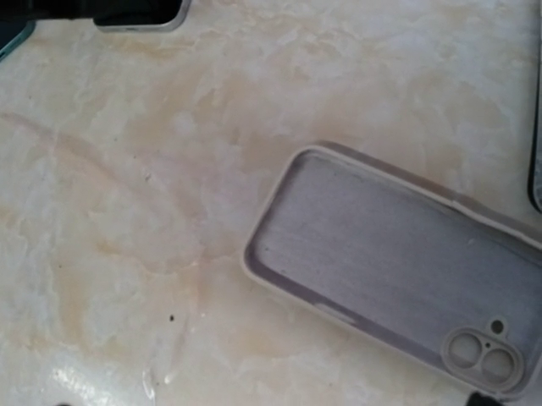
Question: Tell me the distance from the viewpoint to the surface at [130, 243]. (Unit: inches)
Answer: 9.3 inches.

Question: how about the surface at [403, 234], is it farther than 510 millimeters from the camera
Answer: No.

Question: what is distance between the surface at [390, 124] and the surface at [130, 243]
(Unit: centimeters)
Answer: 15.7 centimeters.

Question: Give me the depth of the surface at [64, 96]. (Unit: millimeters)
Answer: 276 millimeters.

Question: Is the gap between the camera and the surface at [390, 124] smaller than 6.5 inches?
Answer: No.

